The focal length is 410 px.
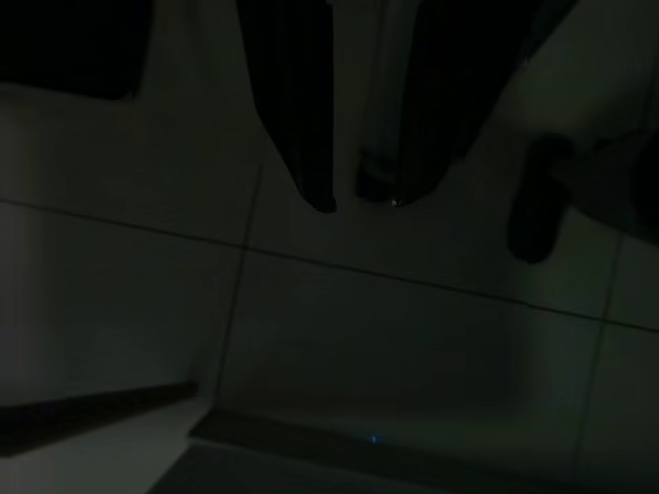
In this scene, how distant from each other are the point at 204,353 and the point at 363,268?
0.930 feet

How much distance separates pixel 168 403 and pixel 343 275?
30.2cm

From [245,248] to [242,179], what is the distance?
105 millimetres

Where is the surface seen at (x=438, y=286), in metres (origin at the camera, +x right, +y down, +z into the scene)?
(0.162, 0.049, 0.609)

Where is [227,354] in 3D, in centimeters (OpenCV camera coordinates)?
(-16.0, 15.7, 63.6)

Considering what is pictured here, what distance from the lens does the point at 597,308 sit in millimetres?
595

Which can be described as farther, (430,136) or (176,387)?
(176,387)

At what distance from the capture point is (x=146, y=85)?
633mm

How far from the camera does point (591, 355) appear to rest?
0.59 m

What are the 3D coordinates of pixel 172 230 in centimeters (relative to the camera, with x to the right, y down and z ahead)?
(-24.6, -3.7, 63.7)

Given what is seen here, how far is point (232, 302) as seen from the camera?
2.078 ft

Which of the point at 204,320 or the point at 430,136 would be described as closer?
the point at 430,136

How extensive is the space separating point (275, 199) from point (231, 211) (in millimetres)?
71

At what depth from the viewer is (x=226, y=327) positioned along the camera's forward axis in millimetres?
635

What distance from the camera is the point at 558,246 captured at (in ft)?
1.95

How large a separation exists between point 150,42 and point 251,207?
300 millimetres

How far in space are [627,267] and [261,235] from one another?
0.54m

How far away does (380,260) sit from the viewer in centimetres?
61.5

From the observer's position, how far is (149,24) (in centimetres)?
61.9

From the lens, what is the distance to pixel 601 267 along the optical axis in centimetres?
59.1
